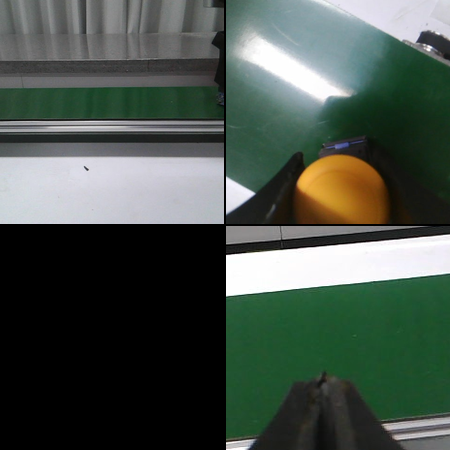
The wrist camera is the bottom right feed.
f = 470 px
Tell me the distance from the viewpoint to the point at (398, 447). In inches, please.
3.3in

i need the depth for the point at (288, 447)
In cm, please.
8.4cm

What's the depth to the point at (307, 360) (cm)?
36.5cm

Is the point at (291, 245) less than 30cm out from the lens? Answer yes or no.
no

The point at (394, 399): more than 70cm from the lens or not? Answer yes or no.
no

